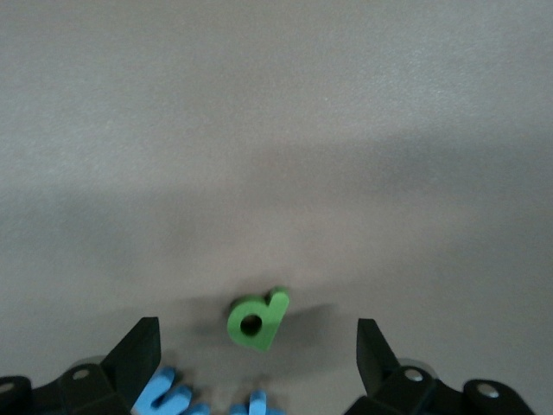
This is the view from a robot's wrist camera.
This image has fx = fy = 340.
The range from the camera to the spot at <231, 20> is 146mm.
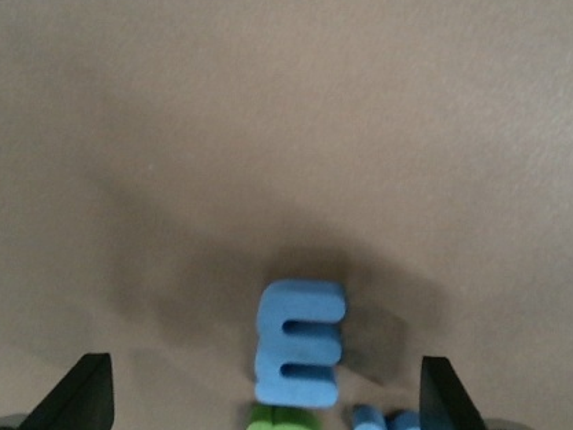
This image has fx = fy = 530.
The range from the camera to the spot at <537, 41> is 128mm.
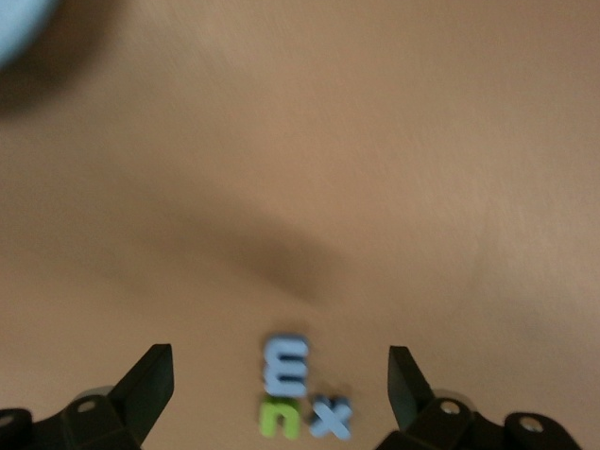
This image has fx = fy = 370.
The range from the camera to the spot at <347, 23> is 176mm.
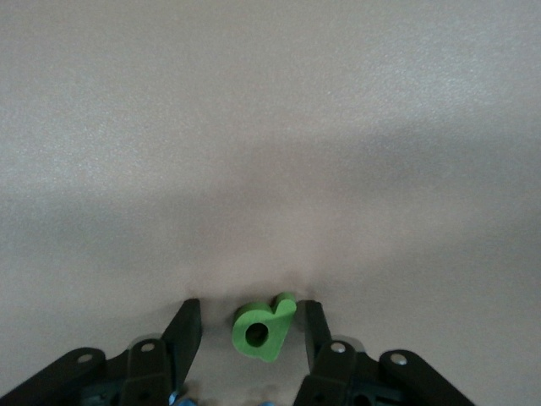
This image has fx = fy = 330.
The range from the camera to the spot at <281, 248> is 151mm.
